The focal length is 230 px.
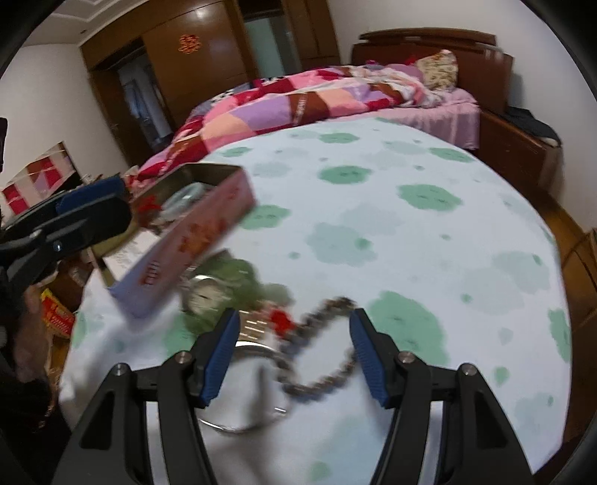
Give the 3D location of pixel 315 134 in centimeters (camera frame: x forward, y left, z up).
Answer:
(36.3, -4.3, 21.1)

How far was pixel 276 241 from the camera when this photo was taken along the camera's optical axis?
21.1 centimetres

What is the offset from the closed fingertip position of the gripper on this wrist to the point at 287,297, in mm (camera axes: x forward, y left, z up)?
(38, 4, 5)

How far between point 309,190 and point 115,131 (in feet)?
11.620

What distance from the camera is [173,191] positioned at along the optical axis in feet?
1.036

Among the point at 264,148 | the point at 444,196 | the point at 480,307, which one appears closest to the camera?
the point at 480,307

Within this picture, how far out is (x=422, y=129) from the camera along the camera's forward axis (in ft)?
2.877

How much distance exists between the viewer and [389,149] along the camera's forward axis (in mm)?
278

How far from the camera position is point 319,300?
0.159 meters

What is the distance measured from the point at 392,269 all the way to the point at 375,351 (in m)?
0.096

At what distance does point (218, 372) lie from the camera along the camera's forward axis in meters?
0.077

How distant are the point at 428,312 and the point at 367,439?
0.290 feet

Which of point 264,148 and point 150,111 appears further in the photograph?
point 150,111

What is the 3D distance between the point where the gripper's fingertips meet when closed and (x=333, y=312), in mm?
34

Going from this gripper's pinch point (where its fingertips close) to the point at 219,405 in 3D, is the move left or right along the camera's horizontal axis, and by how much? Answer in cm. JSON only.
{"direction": "left", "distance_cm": 4.7}

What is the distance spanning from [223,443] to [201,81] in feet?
11.351

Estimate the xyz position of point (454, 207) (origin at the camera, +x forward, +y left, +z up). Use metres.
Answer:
(0.180, -0.161, 0.047)

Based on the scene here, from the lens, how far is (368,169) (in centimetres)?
25.7

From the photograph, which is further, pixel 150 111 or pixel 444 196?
pixel 150 111

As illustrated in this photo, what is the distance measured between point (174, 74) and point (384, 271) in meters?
3.462

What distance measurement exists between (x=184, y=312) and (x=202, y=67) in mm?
3377

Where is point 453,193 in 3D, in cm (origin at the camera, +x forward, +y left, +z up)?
(19.2, -17.3, 6.5)

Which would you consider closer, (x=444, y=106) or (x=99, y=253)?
(x=99, y=253)

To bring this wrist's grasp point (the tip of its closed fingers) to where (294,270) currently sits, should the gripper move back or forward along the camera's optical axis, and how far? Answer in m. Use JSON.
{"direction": "forward", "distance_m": 0.054}

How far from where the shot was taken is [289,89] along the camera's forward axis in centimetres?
98.5

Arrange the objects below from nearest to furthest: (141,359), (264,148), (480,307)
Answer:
(480,307), (141,359), (264,148)

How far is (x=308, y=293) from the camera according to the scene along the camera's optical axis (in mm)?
165
